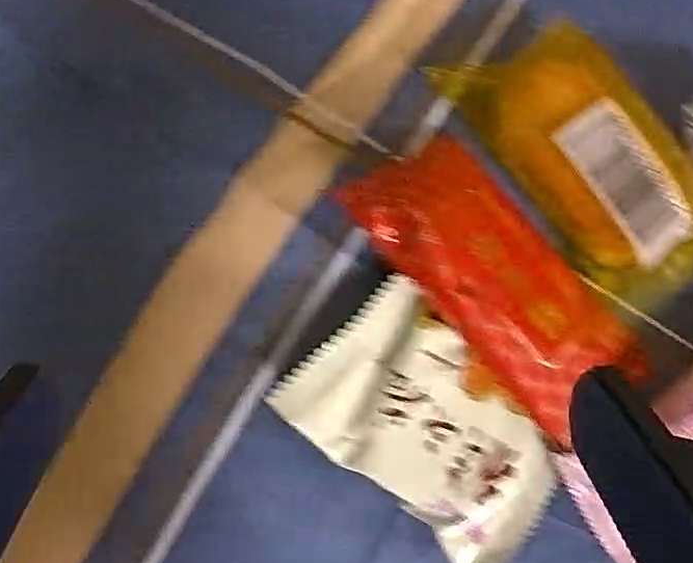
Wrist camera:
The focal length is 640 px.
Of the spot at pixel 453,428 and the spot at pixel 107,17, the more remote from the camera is the spot at pixel 107,17.
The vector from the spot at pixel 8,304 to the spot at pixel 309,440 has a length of 11.3 cm.
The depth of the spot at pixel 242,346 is 20.4 cm.
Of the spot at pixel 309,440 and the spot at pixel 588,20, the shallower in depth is the spot at pixel 309,440.
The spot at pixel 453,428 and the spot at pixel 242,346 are 7.1 cm apart.
